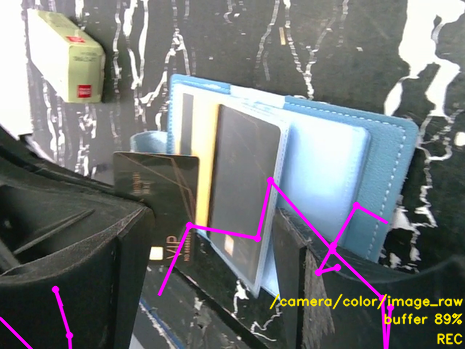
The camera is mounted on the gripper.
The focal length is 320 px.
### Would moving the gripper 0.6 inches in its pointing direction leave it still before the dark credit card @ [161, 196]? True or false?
true

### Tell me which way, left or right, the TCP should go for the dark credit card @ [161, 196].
left

